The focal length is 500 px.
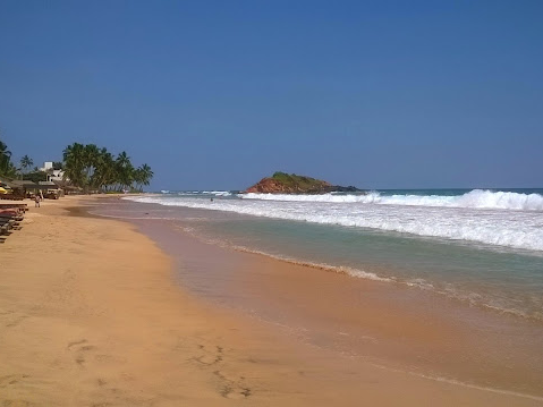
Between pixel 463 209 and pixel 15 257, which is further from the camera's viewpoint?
pixel 463 209

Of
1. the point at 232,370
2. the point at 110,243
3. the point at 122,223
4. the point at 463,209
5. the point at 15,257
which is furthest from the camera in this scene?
the point at 463,209

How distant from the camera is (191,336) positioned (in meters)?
5.13

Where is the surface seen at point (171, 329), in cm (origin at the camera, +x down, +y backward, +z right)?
(135, -535, -107)

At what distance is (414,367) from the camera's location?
14.8ft

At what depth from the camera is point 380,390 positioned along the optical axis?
392 centimetres

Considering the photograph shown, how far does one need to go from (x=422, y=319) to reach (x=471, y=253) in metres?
6.71

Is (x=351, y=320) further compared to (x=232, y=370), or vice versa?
(x=351, y=320)

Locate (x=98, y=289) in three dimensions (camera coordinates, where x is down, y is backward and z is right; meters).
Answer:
(1.26, -7.25, -2.54)

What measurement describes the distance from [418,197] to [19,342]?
46713 mm

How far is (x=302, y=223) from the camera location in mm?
23020

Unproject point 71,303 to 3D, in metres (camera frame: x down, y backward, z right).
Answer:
(1.25, -6.20, -2.50)

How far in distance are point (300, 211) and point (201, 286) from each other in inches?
998

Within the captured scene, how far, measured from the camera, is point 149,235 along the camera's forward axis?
1757 centimetres

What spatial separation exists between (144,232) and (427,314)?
1373cm

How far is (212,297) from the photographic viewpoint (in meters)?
7.34

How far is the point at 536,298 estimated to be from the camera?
24.4 ft

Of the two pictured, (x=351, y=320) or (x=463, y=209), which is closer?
(x=351, y=320)

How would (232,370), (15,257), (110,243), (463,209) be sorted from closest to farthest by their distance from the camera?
(232,370) < (15,257) < (110,243) < (463,209)

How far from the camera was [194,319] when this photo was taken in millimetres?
5876

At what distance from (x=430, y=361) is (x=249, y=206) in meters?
39.0

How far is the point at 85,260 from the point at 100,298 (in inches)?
153

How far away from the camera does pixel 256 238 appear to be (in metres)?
16.6
